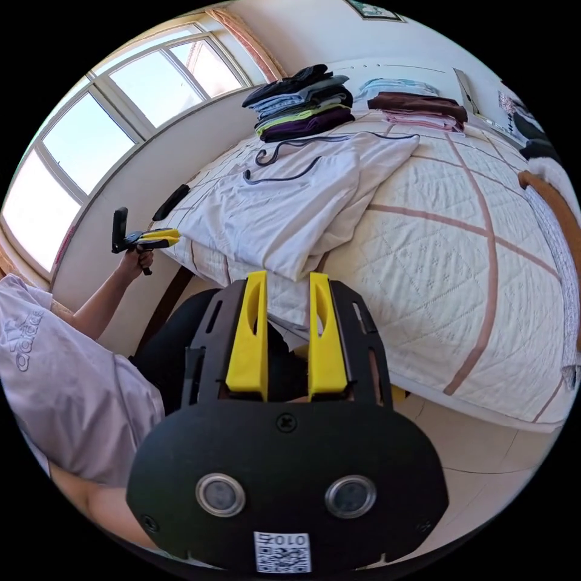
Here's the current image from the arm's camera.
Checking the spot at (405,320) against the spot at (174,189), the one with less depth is the spot at (405,320).
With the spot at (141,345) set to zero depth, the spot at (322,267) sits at -95 cm.
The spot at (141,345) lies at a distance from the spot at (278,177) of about 169 cm.
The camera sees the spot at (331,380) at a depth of 6 cm.
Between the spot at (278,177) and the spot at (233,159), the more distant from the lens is the spot at (233,159).
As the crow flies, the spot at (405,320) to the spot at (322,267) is 10 cm.
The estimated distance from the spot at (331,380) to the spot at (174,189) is 149 cm.
